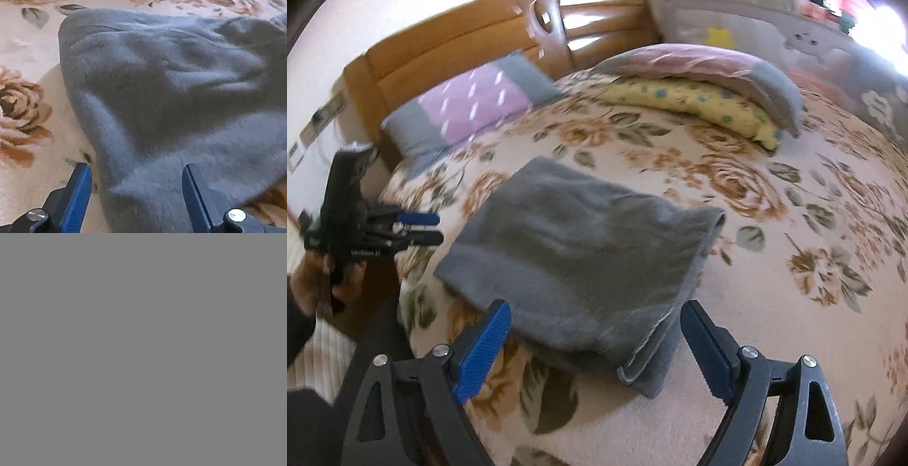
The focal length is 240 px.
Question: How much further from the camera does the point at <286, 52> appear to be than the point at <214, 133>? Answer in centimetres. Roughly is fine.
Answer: 4 cm

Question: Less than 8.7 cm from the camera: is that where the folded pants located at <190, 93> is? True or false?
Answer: false

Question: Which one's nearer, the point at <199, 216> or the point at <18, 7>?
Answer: the point at <199, 216>

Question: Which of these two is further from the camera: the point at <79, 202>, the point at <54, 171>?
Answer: the point at <54, 171>

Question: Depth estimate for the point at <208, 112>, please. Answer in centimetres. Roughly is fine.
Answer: 20 cm

